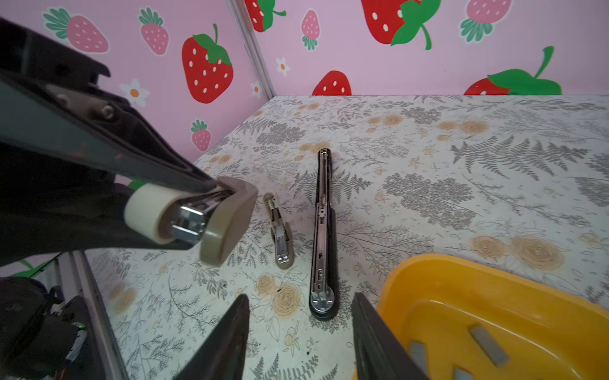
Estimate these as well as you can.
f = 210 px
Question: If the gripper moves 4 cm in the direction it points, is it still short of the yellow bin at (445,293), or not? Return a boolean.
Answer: true

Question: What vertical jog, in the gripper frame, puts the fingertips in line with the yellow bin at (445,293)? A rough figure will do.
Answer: down by 10 cm

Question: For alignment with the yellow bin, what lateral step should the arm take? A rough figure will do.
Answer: right by 15 cm

